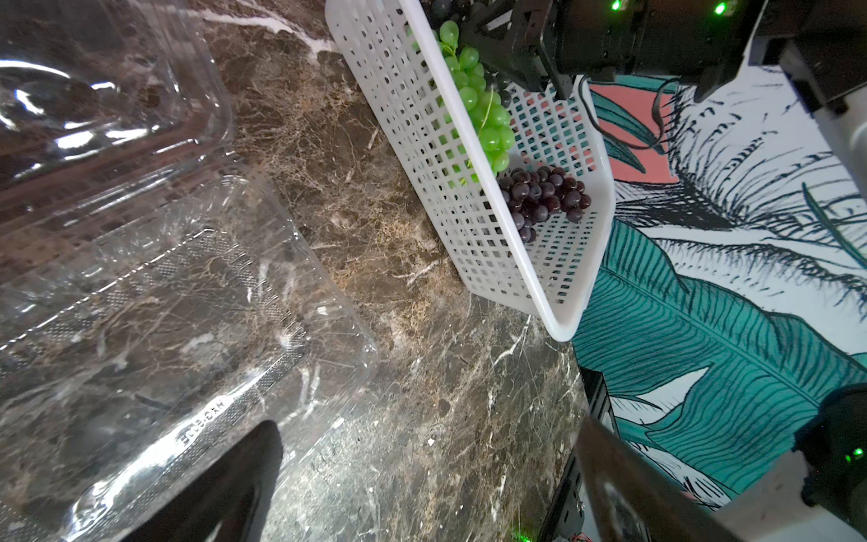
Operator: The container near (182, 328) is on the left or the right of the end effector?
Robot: left
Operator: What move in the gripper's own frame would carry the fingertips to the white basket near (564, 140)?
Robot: 17.6 centimetres to the right / 4.4 centimetres up / 34.7 centimetres forward
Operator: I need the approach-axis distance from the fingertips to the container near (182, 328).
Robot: approx. 7.2 centimetres
